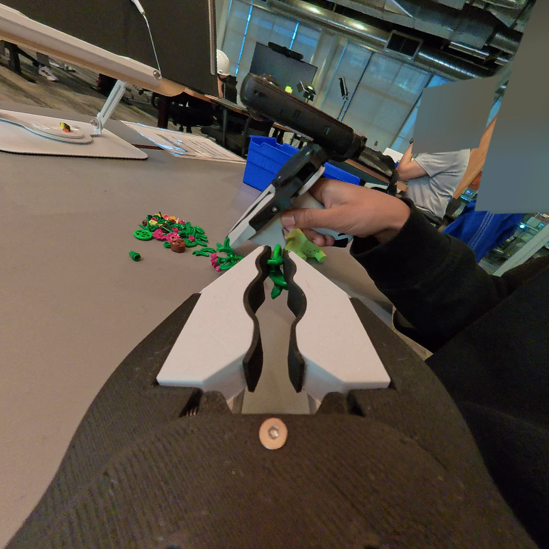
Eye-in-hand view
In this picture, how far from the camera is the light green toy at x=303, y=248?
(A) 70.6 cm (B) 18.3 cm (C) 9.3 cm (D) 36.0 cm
(D)
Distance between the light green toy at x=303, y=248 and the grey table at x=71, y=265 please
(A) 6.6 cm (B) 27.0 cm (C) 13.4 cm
(B)
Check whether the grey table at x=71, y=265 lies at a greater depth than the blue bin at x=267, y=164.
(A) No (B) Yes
(A)
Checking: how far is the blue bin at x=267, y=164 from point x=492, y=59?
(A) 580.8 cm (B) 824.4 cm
(A)
